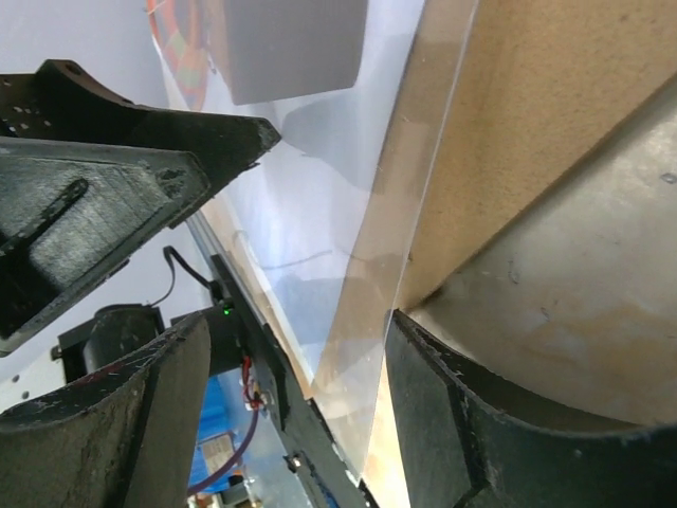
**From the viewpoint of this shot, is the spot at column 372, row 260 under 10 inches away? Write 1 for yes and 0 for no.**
1

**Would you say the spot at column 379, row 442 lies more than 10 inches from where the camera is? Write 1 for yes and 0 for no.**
0

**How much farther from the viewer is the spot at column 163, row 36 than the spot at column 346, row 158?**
9.4 inches

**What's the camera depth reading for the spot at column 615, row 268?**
3.3 inches

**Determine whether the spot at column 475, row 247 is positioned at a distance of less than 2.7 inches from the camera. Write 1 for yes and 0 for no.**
0

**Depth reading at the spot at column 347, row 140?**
6.1 inches

